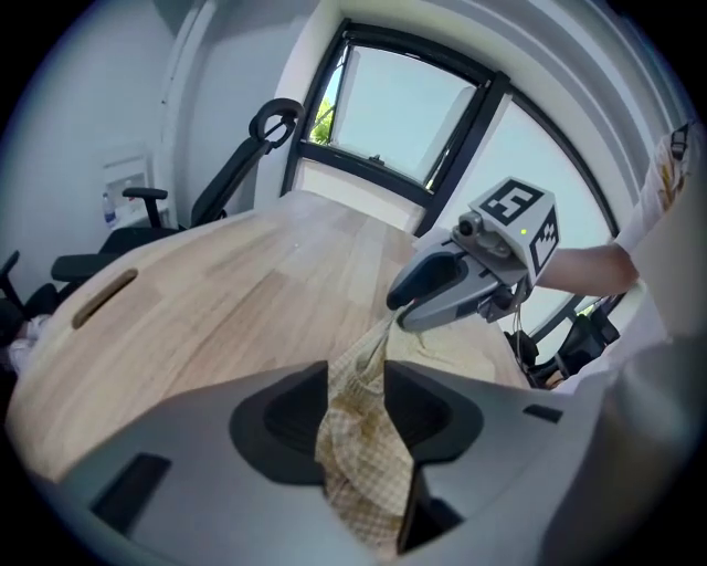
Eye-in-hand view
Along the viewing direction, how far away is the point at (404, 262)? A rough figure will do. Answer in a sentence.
The point at (404, 262) has a depth from the camera of 40 cm.
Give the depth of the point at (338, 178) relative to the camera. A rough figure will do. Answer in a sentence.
From the viewpoint of this photo, the point at (338, 178) is 91 cm away.
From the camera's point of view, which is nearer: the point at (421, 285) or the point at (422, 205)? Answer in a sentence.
Between the point at (421, 285) and the point at (422, 205), the one more in the foreground is the point at (421, 285).
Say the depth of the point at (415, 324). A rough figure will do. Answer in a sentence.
As far as I can tell, the point at (415, 324) is 15 cm from the camera.
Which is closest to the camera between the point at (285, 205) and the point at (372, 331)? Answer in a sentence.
Between the point at (285, 205) and the point at (372, 331), the one closer to the camera is the point at (372, 331).
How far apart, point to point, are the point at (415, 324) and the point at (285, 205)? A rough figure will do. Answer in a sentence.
The 3D distance between the point at (415, 324) and the point at (285, 205) comes to 45 cm.
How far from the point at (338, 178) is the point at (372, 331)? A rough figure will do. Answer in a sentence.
A string stretched from the point at (372, 331) to the point at (338, 178) would measure 100 cm.
